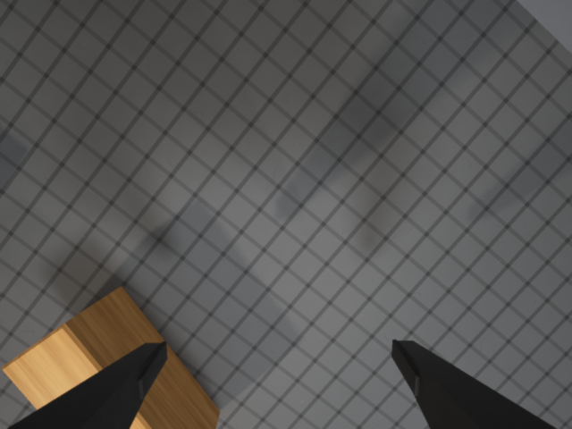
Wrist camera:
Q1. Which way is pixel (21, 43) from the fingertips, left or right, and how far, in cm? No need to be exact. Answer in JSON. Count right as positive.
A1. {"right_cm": -14}

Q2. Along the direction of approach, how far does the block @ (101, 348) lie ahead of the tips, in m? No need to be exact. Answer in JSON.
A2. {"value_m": 0.01}

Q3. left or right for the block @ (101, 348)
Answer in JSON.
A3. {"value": "left"}

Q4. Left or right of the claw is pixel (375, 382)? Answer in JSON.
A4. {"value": "right"}

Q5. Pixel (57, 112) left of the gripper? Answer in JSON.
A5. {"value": true}

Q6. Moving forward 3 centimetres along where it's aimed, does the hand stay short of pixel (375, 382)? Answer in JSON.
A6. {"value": true}

